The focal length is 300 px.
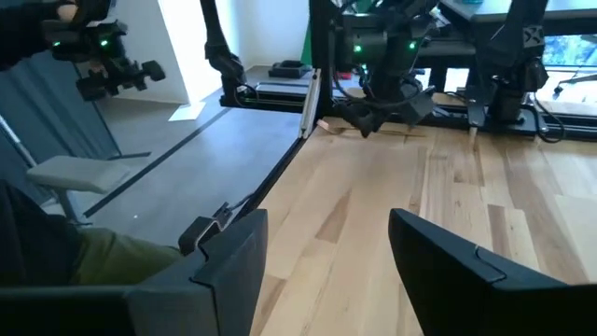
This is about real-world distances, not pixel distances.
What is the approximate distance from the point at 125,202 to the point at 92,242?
1384 millimetres

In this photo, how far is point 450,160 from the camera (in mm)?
520

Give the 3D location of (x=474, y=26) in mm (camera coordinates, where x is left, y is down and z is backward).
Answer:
(-454, -379, -798)

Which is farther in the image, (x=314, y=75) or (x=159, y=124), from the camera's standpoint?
(x=159, y=124)

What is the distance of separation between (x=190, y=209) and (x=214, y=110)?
4.752ft

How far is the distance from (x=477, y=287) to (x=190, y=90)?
10.862ft

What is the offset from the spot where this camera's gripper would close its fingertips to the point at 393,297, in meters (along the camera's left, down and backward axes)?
(-0.085, 0.119, -0.213)

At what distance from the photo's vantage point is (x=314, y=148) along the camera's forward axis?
58.4 centimetres

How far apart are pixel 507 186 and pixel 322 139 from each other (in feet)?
1.07

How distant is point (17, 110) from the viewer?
1.66 m

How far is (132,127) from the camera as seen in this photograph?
110.83 inches

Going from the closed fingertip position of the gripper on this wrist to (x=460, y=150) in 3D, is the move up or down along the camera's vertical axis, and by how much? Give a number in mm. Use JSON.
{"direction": "up", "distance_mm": 51}

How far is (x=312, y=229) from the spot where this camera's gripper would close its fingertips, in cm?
31.0

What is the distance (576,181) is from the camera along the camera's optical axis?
447 mm

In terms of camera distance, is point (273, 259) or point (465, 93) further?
point (465, 93)

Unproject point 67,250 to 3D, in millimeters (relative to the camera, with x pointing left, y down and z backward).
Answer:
(523, 181, -659)

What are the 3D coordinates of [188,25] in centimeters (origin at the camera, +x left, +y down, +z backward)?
(110.0, -136.2, -285.4)

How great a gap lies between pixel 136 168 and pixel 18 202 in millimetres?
1829

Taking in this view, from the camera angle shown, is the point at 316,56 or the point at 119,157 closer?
the point at 316,56

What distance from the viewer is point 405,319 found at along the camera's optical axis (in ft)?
0.99

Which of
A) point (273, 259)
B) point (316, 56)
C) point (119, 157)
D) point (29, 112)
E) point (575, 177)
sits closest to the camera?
point (273, 259)

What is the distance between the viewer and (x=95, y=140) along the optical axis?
2125 mm

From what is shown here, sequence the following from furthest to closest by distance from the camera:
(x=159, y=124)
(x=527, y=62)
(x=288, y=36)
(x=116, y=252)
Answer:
1. (x=288, y=36)
2. (x=159, y=124)
3. (x=116, y=252)
4. (x=527, y=62)

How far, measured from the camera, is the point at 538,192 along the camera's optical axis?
435 millimetres

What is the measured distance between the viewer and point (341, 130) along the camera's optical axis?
0.63 metres

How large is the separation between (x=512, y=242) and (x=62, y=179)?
2.956 feet

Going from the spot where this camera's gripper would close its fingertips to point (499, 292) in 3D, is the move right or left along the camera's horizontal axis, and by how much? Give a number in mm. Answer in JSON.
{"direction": "right", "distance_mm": 26}
